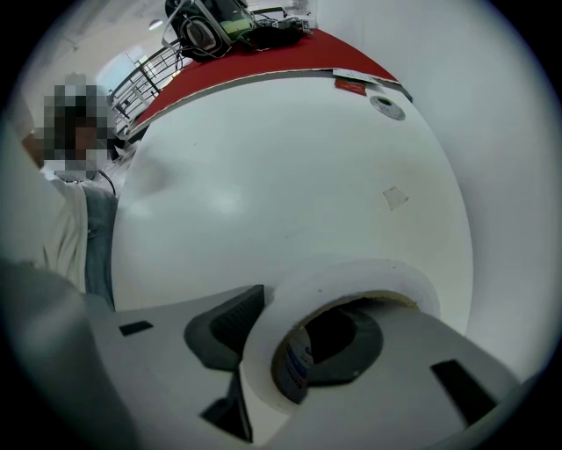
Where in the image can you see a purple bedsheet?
I'd need a view that shows the purple bedsheet, and this one doesn't.

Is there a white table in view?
Yes

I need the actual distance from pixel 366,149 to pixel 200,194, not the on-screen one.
0.199 metres

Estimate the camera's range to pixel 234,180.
0.132 metres

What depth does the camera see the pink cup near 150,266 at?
There isn't a pink cup in this view.

